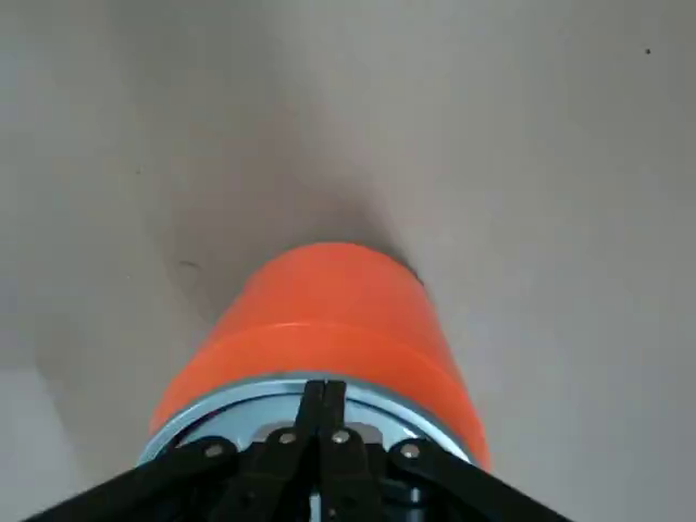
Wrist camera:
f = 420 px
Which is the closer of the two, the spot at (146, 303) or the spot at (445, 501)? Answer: spot at (445, 501)
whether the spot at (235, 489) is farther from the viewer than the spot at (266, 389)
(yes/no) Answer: No
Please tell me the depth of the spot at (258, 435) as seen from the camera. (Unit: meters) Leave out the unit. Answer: 0.163
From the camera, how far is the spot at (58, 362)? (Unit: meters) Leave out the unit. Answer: 0.384
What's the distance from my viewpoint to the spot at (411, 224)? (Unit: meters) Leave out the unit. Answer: 0.349
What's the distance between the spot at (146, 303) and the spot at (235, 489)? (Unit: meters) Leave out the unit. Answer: 0.328
